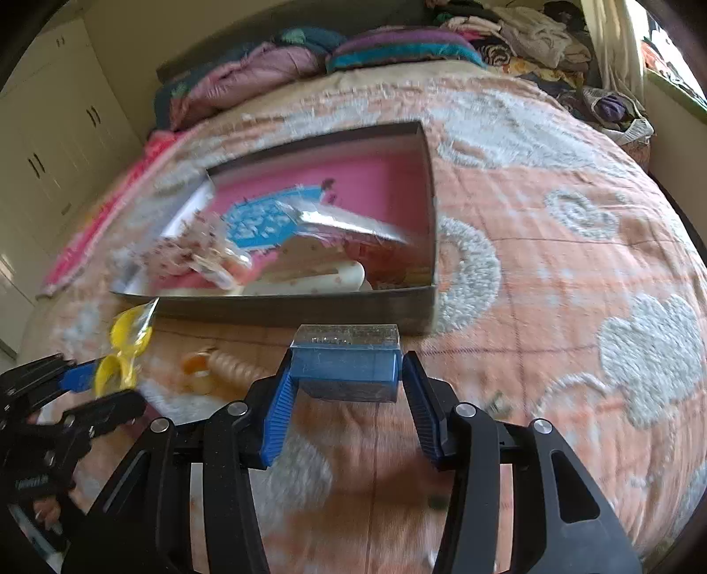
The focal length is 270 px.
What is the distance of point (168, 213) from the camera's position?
0.273 meters

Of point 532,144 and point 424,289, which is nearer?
point 424,289

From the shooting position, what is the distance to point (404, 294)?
0.117 metres

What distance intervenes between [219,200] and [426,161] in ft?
0.848

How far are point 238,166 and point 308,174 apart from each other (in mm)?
116

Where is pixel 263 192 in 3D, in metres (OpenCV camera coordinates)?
(-0.100, -0.112, 0.284)

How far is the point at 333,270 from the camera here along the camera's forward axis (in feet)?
0.480

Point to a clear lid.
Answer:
[347,360]

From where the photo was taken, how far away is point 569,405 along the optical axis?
0.098 metres

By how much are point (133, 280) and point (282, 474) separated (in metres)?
0.253

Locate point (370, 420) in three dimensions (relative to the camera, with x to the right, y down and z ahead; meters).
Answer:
(0.010, 0.066, 0.126)

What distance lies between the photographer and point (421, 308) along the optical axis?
0.124m

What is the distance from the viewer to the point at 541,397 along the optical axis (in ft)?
0.348

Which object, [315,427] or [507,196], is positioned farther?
[507,196]

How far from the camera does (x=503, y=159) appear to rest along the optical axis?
0.742 feet

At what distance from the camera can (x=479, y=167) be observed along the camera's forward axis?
0.734 ft

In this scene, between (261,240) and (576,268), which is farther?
(261,240)

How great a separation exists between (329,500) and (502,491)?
0.086 metres
